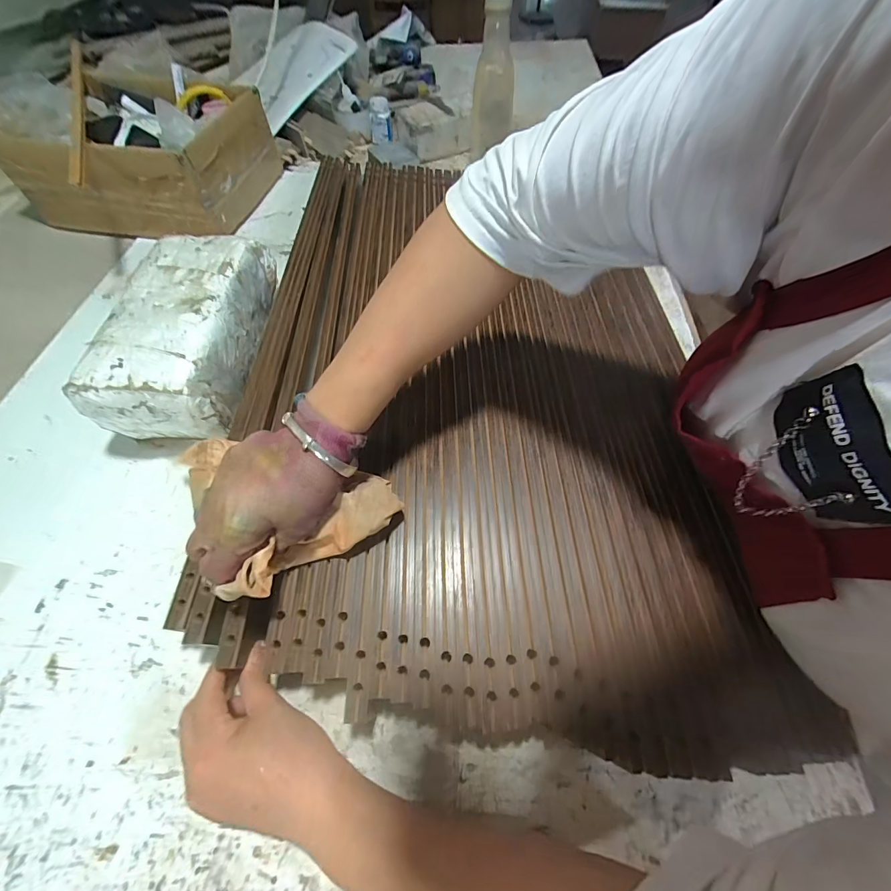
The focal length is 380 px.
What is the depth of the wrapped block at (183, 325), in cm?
41.2
